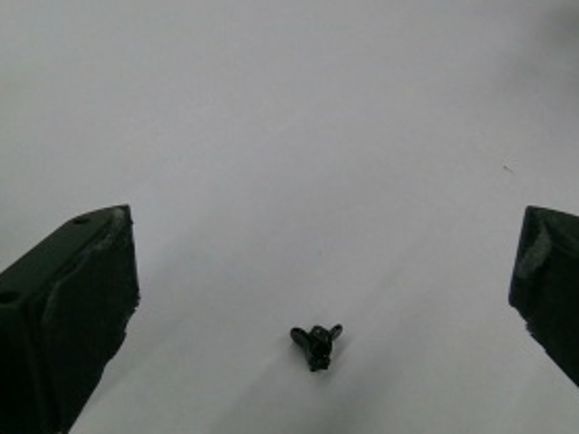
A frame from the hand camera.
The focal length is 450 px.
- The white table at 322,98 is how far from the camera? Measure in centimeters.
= 21.1
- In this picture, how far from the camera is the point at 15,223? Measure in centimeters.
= 16.1
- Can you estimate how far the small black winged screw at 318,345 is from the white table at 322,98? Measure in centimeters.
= 12.1
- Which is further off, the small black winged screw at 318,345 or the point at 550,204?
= point at 550,204
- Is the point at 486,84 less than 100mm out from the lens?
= no
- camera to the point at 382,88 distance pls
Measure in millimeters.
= 219
